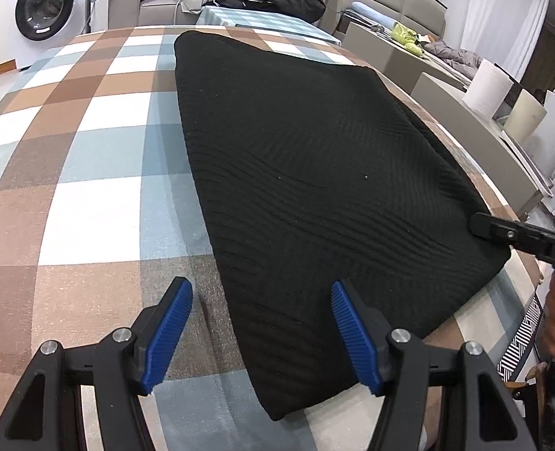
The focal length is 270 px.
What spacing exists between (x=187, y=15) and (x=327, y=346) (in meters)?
1.880

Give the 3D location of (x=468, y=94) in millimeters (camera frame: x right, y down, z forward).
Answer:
(471, -309, 473)

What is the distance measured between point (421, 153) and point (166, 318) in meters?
0.290

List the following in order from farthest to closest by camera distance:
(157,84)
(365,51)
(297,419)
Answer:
1. (365,51)
2. (157,84)
3. (297,419)

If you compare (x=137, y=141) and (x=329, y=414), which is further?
(x=137, y=141)

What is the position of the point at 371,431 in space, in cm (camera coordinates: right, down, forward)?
(5.4, 11.4, 11.0)

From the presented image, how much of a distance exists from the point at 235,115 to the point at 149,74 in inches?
6.30

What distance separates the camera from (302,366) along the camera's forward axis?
0.116 m

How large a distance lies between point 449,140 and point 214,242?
18.25 inches

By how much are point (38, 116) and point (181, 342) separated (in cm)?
27.4

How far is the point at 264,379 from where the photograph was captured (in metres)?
0.110

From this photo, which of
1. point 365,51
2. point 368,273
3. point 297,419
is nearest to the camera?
point 297,419

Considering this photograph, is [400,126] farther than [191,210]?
Yes

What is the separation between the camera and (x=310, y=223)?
173 mm

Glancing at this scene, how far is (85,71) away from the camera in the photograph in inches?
9.88

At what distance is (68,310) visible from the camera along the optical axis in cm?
10.5

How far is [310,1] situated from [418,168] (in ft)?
6.409

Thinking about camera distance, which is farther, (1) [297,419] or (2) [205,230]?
(2) [205,230]

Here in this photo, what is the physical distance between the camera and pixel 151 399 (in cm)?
9.6

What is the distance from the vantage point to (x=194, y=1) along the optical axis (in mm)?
1174

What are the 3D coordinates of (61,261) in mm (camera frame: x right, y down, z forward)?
(-125, 23, 119)

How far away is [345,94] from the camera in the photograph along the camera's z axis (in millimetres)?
310

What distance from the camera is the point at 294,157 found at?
206 mm
